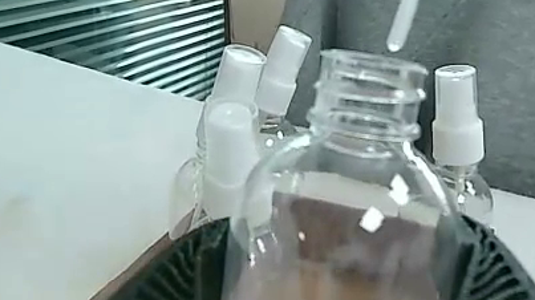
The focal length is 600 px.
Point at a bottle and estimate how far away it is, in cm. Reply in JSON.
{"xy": [457, 128], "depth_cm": 26.2}
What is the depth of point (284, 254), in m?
0.113
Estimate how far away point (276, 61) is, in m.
0.300
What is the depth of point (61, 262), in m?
0.350
